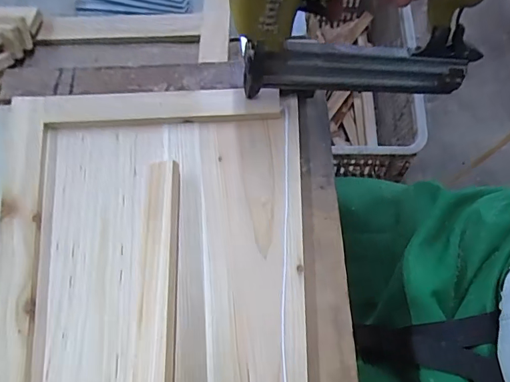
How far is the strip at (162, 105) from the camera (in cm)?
38.7
